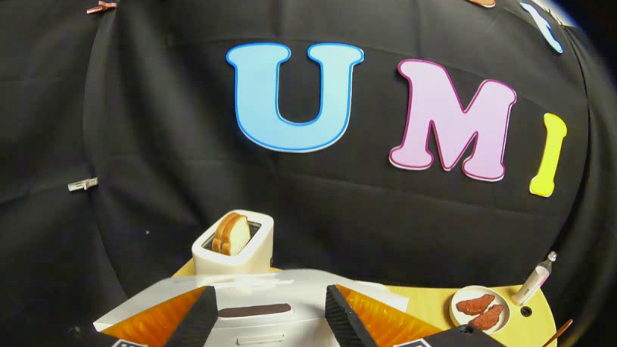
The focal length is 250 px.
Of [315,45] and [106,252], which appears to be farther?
[106,252]

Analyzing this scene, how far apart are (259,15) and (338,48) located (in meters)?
0.219

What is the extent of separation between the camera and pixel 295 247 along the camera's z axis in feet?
2.062

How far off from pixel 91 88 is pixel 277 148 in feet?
2.102

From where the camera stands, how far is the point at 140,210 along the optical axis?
2.093 ft

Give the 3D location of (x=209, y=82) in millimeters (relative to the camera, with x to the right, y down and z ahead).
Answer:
(-236, -262, 530)

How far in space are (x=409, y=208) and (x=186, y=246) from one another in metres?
0.680

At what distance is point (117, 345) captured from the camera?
4.7cm

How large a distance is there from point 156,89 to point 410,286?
99.4 centimetres

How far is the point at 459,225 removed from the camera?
1.829ft

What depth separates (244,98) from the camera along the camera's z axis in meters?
0.536

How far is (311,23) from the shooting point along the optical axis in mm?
473

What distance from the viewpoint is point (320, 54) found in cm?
49.5

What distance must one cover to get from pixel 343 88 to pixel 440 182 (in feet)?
1.132

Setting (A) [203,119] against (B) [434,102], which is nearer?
(B) [434,102]

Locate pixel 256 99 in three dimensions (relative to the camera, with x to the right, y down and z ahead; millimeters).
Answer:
(-117, -199, 535)

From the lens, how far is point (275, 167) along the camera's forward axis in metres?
0.575

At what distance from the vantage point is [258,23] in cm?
47.8

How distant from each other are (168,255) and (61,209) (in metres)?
0.425

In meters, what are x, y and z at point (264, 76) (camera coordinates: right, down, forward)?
(-0.094, -0.260, 0.518)

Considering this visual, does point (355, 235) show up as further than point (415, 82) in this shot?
Yes
